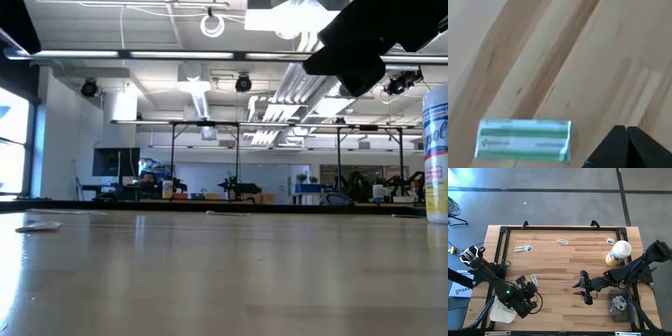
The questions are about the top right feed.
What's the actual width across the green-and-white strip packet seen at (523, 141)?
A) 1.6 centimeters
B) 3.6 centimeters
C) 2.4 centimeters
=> B
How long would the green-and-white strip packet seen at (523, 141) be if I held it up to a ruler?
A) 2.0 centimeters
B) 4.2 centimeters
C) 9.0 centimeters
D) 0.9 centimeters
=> C
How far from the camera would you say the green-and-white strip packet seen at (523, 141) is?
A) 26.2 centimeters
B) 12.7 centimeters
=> A
